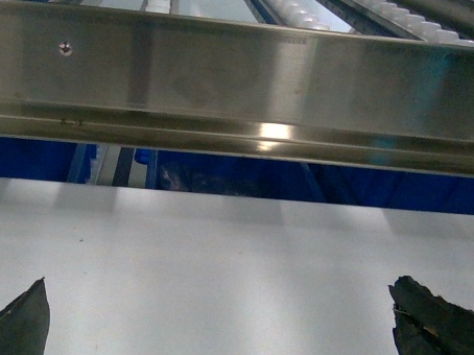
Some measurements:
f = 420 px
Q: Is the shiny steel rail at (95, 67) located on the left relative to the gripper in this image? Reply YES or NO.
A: YES
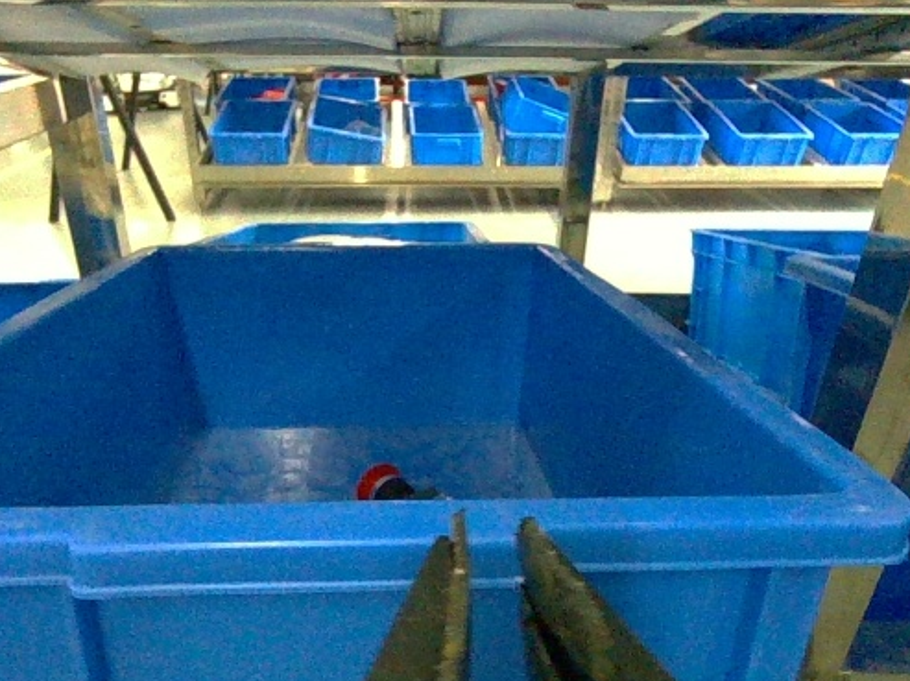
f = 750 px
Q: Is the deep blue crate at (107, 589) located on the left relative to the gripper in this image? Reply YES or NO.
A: YES
